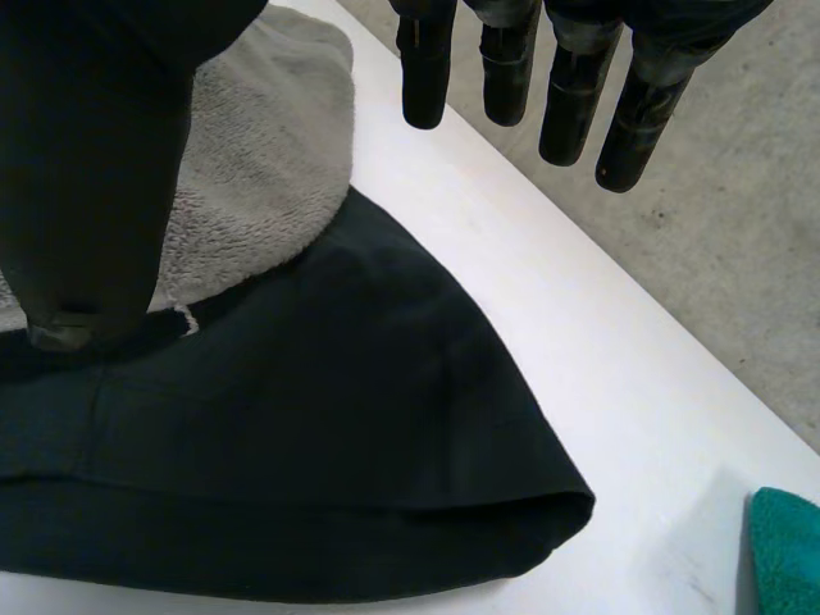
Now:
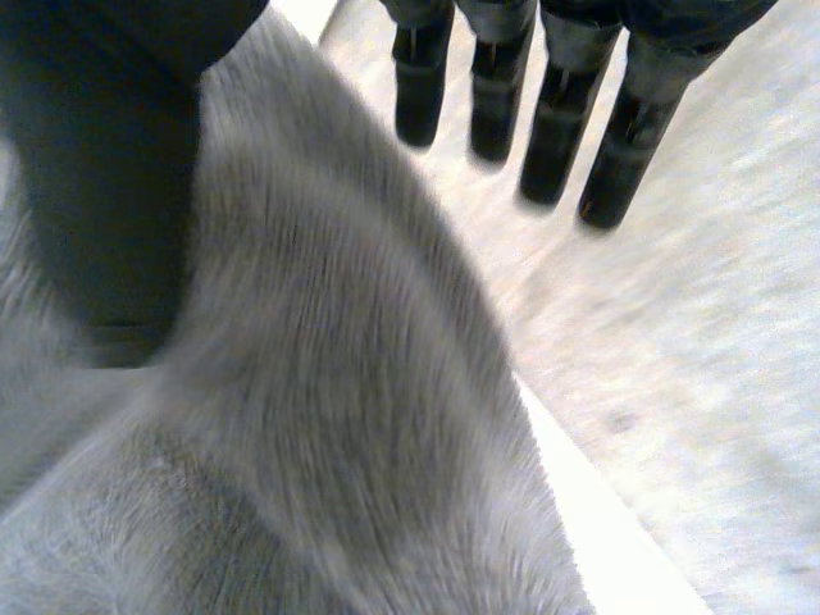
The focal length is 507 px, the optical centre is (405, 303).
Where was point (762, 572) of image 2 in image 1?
[795, 327]
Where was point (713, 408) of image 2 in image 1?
[754, 185]
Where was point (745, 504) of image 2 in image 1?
[782, 270]
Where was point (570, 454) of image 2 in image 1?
[611, 255]
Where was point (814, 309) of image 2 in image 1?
out of view
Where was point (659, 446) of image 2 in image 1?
[699, 232]
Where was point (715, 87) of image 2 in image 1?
out of view
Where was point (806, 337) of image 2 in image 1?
out of view
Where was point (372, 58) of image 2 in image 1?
out of view
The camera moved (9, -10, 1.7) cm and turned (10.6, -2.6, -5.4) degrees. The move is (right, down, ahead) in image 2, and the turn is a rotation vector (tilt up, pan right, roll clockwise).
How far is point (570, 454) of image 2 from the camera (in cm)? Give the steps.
Match in image 1: (611, 255)
Lens distortion: small
With the camera's turn undone = (611, 255) rotated by (-10.6, 2.6, 5.4) degrees = (638, 370)
Shift in y = 370 - 454 = -84 px
Pixels from centre = 370 - 303 = 67 px
Depth = (focal length * move down - pixels from centre * move ahead) / shift = (507 * (-10) - 67 * 1.7) / (-84) = (-5070 - 113.9) / (-84) = -5183.9 / (-84) = 61.7 cm
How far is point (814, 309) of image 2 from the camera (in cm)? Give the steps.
Match in image 1: out of view, so can't triangulate
Depth ~ 47.0 cm
